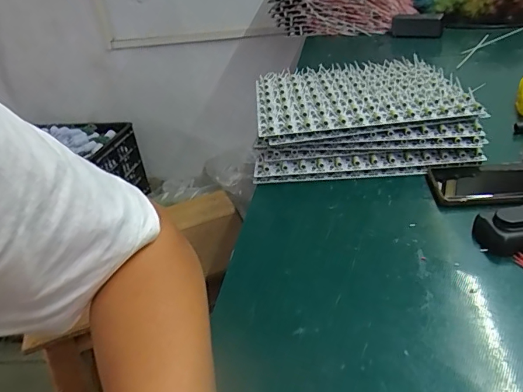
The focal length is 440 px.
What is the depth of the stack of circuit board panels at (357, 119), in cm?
66.7
